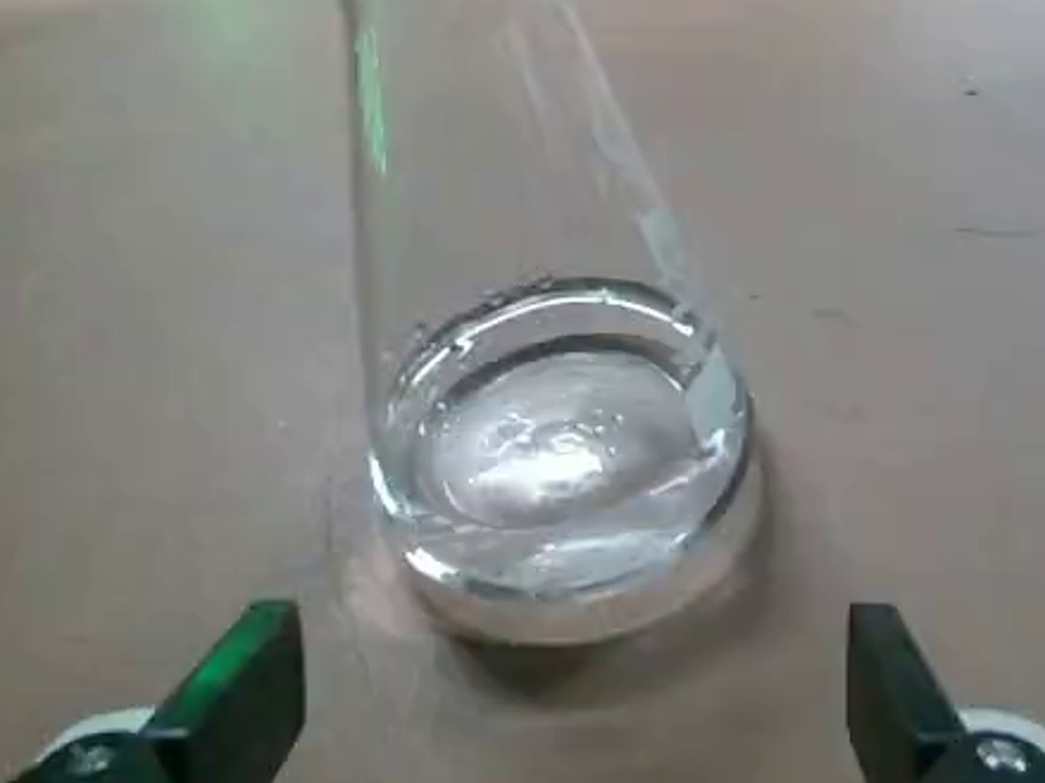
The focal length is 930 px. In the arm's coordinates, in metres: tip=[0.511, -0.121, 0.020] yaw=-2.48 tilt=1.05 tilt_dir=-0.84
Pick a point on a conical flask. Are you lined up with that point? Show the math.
Conical flask: at (524, 334)
Going straight down, the gripper lands at: (601, 680)
Gap right in the image ~ -0.021 m
Gap up in the image ~ 0.091 m
Image right, in the arm's axes = (cos(yaw), sin(yaw)) = (cos(-2.48), sin(-2.48)) = (-0.789, -0.614)
Image up, in the arm's axes = (-sin(yaw), cos(yaw)) = (0.614, -0.789)
Move = gap right * image right + gap up * image up = -0.021 * (-0.789, -0.614) + 0.091 * (0.614, -0.789) = (0.072, -0.059) m
Target = tip + move = (0.511, -0.121) + (0.072, -0.059) = (0.583, -0.180) m
Length of the move = sqrt(0.072**2 + (-0.059)**2) = 0.093 m
Lined up (within 0.02 m)? 0.093 >= 0.02, so no
